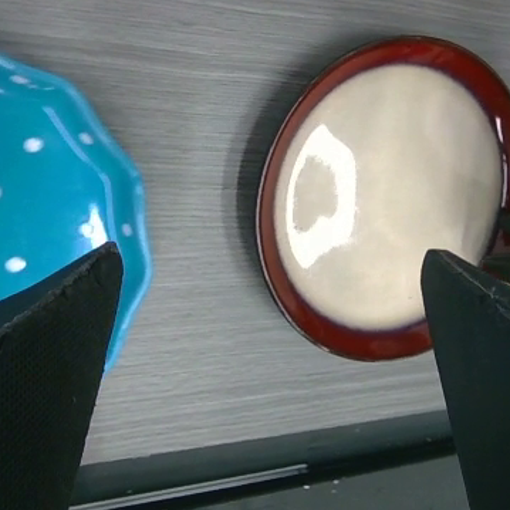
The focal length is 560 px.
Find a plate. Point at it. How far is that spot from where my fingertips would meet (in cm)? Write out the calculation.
Where the fingertips would meet: at (275, 252), depth ≈ 14.9 cm
Plate: at (398, 158), depth ≈ 34.9 cm
Ahead = object depth − fingertip depth = 34.9 − 14.9 = 20.0 cm
Right of the fingertips ≈ 7.2 cm
Down from the fingertips ≈ -3.4 cm
Total distance = √(ahead² + right² + down²) = √(20.0² + 7.2² + (-3.4)²) = 21.5 cm
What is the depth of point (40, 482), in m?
0.093
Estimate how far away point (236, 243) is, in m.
0.322
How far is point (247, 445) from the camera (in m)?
0.351
